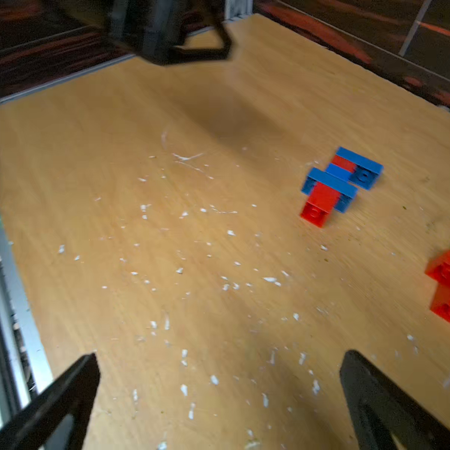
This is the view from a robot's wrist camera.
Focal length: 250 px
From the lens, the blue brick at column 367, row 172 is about thirty-five centimetres away.
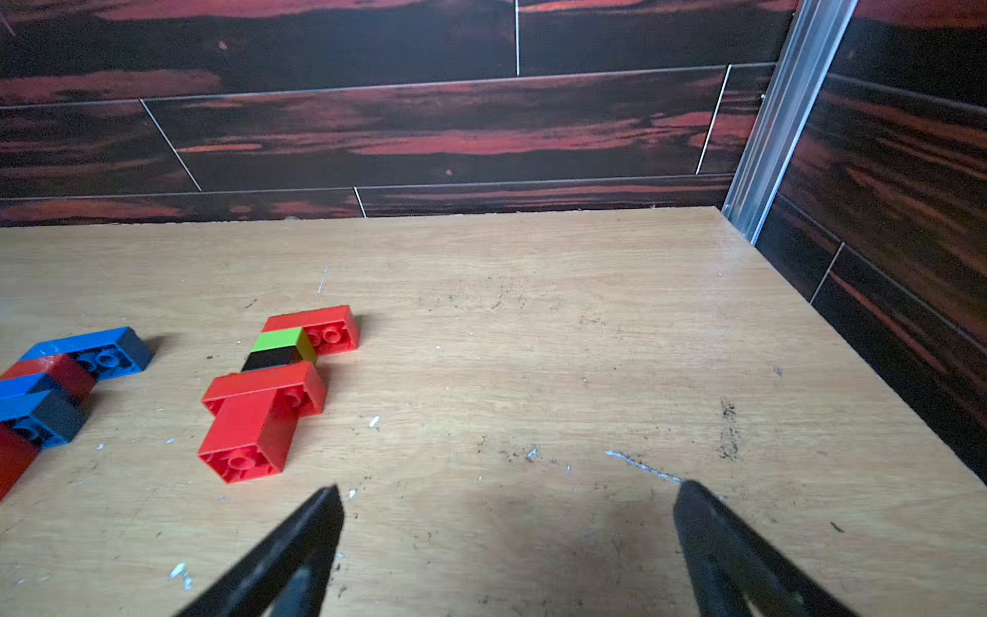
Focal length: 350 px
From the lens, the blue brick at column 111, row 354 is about twenty-seven centimetres away.
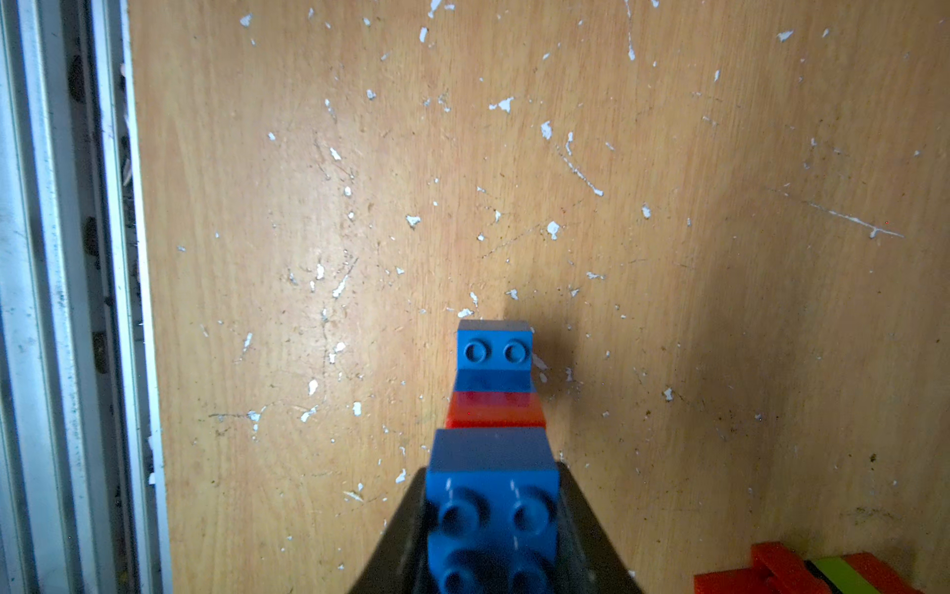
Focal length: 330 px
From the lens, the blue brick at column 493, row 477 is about seven centimetres away.
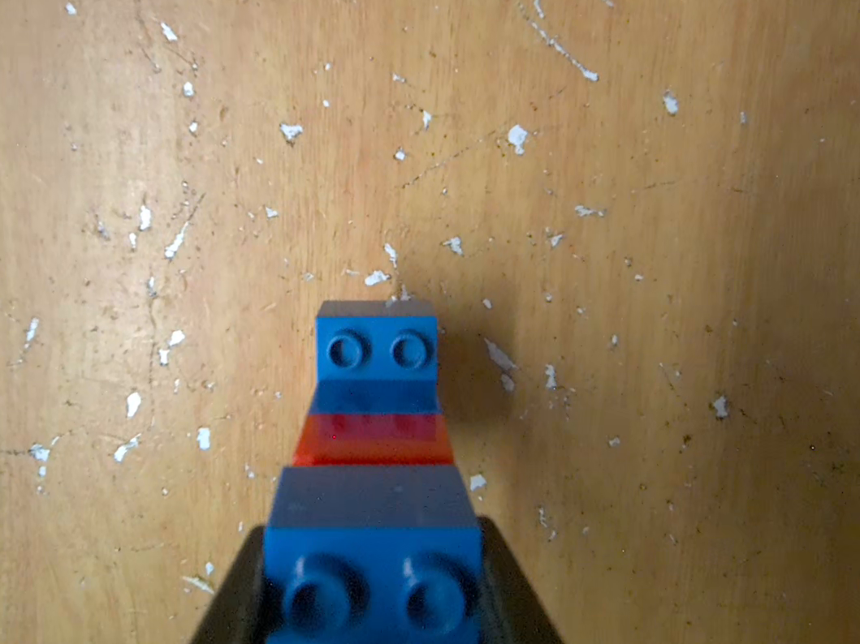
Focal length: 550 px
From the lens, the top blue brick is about thirteen centimetres away.
